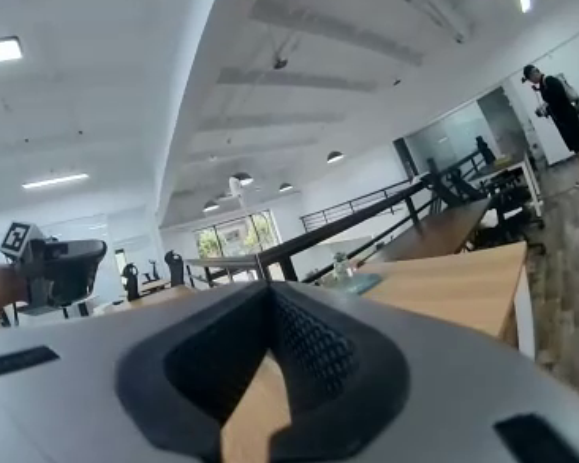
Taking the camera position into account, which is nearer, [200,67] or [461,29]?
[200,67]

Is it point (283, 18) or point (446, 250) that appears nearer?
point (446, 250)

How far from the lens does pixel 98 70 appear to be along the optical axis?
2095mm

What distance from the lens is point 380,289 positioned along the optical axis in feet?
3.063

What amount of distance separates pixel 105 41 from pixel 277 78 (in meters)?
2.921

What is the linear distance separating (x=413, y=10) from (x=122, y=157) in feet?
21.566

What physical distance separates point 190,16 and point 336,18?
272.3cm

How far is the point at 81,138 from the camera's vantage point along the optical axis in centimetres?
335.6

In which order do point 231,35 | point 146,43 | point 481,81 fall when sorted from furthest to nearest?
point 481,81, point 146,43, point 231,35

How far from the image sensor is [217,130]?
15.136 feet

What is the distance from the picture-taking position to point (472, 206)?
1540 mm

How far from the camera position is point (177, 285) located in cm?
292.9

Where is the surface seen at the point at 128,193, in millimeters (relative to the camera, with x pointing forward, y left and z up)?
(4590, 3529, 684)

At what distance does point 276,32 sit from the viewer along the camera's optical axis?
99.95 inches

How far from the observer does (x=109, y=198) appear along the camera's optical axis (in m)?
4.376

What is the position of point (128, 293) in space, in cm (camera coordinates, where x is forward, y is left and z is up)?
(242.6, 176.7, -77.7)

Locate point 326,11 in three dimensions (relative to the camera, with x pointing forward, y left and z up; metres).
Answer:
(2.375, -0.581, 2.948)

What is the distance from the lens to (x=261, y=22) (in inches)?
88.79

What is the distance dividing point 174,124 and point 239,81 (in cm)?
246.5

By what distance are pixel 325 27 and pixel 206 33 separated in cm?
286.2

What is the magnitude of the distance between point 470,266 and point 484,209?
0.875m

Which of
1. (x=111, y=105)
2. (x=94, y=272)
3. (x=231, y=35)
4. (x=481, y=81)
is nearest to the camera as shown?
(x=94, y=272)

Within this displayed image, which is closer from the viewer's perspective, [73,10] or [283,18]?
[73,10]
